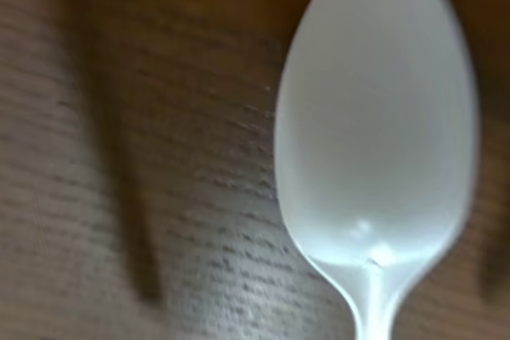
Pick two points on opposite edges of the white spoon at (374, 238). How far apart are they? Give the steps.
True size: about 3.4 cm
Edge pixels: (293, 238), (455, 238)
Size in the image = 455 - 293 = 162 px
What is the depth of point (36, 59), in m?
0.077
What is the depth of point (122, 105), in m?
0.082
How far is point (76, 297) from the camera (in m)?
0.103
